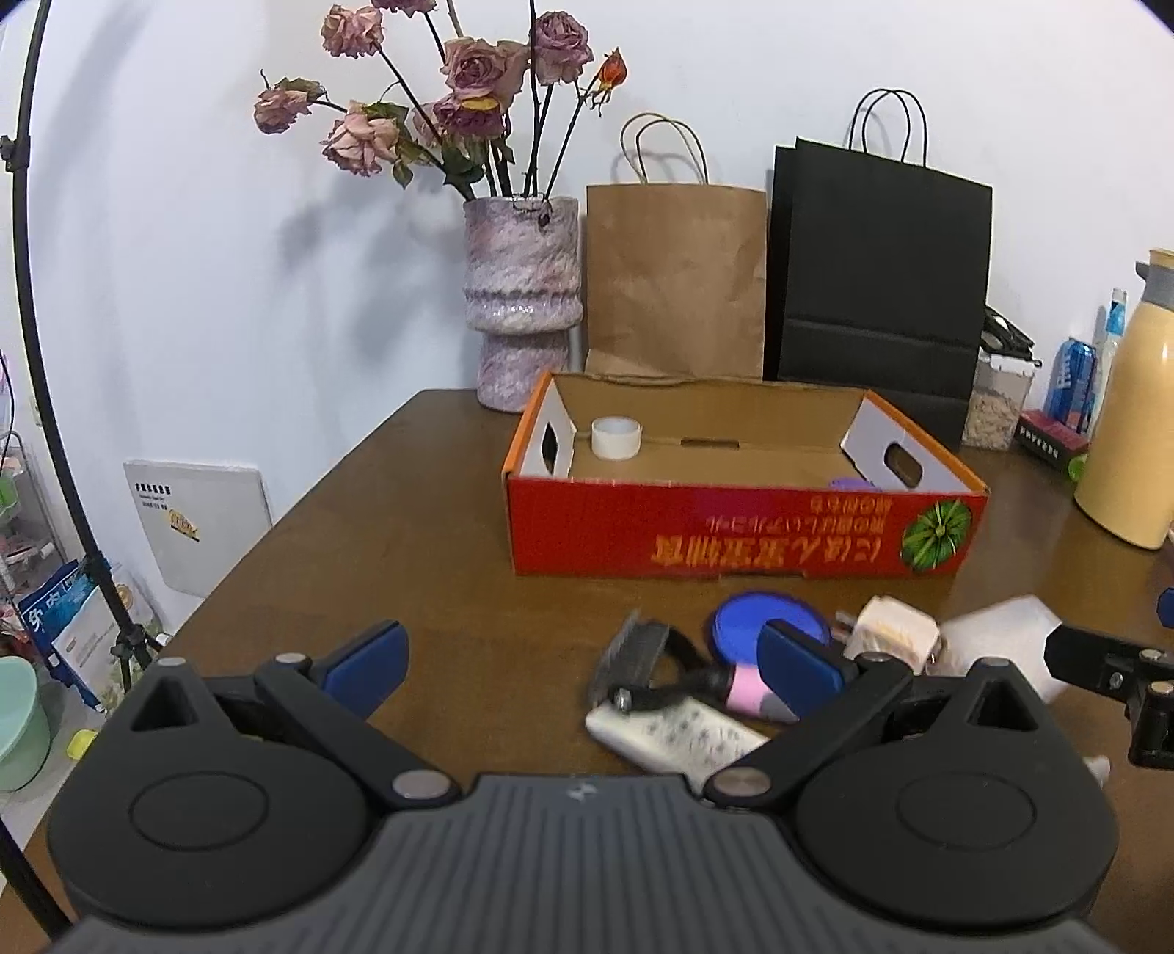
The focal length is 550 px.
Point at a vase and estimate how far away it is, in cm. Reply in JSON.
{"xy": [523, 273], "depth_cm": 52.3}
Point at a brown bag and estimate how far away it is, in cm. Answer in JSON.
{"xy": [674, 256], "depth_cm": 55.9}
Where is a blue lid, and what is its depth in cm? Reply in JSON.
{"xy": [739, 617], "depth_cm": 28.7}
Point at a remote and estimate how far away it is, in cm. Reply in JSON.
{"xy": [690, 740], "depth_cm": 20.4}
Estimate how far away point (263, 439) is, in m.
0.797
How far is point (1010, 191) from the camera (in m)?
0.492
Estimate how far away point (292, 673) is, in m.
0.085
